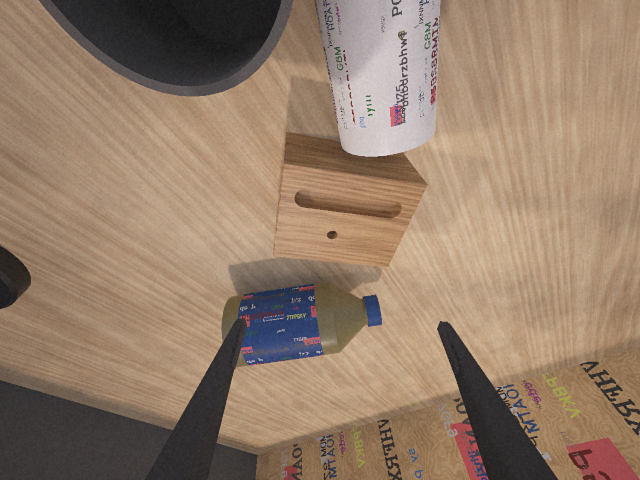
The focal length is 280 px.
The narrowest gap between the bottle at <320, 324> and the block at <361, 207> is 2.2 inches.
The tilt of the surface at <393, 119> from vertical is 86 degrees.
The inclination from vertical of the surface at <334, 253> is 90 degrees.
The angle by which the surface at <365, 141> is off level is 36 degrees.
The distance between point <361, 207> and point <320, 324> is 4.6 inches.
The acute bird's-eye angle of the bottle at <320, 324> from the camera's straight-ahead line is 86 degrees.
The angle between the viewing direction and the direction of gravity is 40 degrees.
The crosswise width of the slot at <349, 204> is 0.5 inches.
